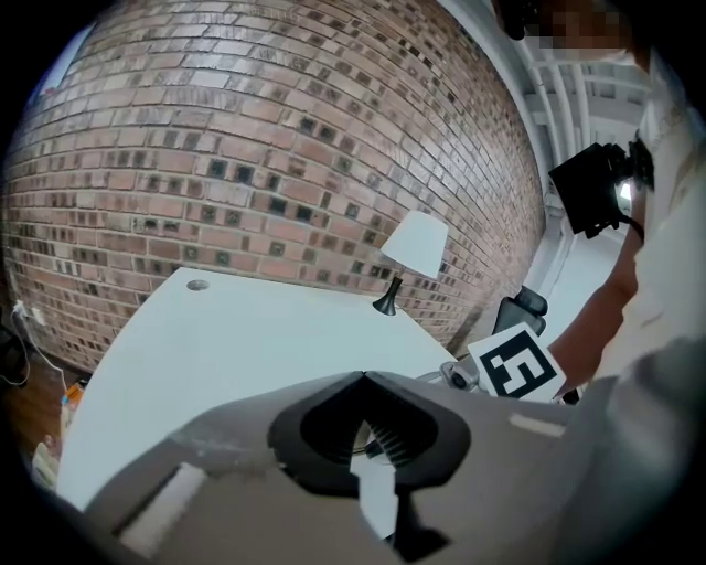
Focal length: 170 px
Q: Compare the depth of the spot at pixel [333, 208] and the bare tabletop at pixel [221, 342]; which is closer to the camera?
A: Going with the bare tabletop at pixel [221, 342].
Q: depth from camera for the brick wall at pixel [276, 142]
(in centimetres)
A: Approximately 33.2 cm.
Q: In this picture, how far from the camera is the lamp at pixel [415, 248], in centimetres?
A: Looks like 47.7 cm.
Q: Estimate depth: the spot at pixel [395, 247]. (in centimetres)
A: 49.5 cm.
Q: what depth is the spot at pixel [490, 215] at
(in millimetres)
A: Somewhere near 827 mm.
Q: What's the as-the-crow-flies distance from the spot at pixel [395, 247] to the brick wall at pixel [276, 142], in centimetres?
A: roughly 44.9 cm
